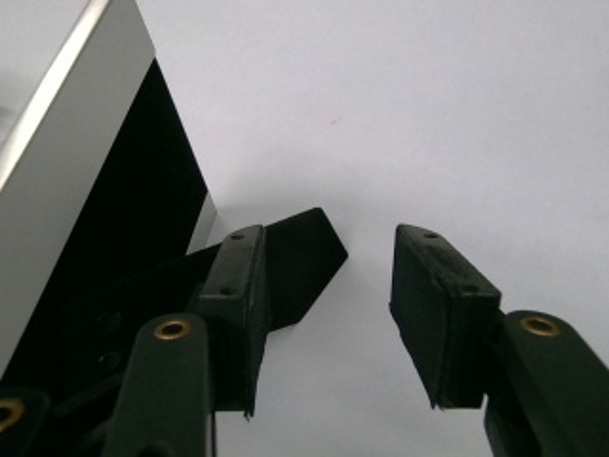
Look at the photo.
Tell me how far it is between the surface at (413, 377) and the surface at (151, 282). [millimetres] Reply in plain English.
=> The distance from the surface at (413, 377) to the surface at (151, 282) is 132 mm.
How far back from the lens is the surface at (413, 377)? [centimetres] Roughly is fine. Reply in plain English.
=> In camera coordinates, the surface at (413, 377) has a depth of 20 cm.
